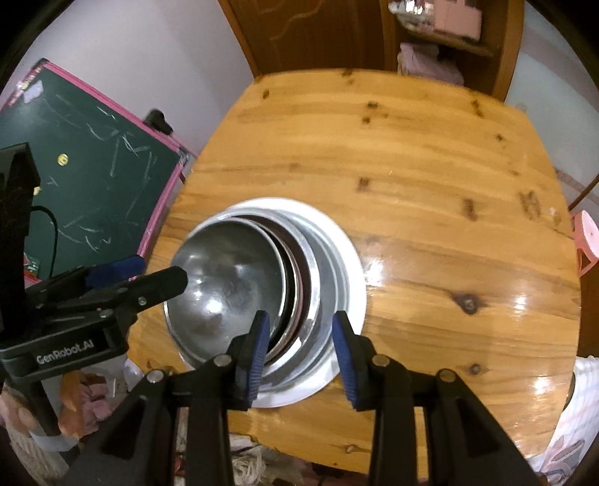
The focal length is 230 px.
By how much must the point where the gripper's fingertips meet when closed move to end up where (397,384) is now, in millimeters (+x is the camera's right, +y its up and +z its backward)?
(32, -7, 66)

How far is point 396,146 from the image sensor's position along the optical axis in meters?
0.27

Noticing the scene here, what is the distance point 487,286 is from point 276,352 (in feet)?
0.74

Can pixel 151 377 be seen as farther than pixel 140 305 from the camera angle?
No

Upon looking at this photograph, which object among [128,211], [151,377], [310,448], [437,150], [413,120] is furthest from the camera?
[128,211]

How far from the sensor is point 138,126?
43.7 cm

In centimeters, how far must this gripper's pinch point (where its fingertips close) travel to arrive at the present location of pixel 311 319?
3.6

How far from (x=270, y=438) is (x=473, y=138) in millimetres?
493

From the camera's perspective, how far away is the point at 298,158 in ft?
0.98

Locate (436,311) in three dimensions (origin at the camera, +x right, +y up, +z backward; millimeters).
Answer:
(135, -54, -194)

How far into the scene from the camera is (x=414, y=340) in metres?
0.19

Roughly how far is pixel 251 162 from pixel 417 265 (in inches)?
10.53

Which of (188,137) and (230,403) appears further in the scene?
(188,137)

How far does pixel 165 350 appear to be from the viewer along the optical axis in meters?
0.25

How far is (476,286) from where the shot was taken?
0.620ft

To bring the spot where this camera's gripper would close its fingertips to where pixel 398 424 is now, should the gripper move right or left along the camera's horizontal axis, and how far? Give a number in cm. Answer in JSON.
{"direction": "right", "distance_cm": 2.6}

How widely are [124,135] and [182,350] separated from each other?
23.89 inches

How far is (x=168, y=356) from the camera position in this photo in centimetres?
24.3

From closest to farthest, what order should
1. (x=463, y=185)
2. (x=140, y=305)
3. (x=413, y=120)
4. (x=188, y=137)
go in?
(x=140, y=305) → (x=463, y=185) → (x=413, y=120) → (x=188, y=137)

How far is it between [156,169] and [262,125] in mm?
374

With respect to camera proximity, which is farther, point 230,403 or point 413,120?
point 413,120

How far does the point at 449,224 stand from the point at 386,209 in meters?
0.08

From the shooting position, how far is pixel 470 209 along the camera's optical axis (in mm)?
216

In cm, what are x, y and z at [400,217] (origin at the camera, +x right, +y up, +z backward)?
(11.2, 4.4, -23.5)

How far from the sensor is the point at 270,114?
354 mm

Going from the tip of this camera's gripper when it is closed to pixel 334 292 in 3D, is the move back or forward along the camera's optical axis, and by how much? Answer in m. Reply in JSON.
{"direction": "forward", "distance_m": 0.077}

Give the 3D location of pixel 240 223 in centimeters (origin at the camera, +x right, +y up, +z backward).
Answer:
(-4.4, 2.5, -16.4)
